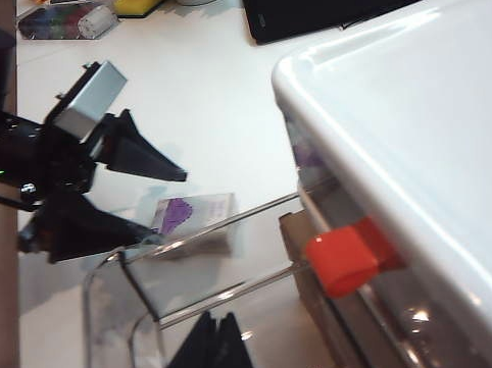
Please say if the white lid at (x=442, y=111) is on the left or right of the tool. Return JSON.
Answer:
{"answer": "right"}
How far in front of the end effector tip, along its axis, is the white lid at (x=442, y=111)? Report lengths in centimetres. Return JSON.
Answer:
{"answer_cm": 5.1}
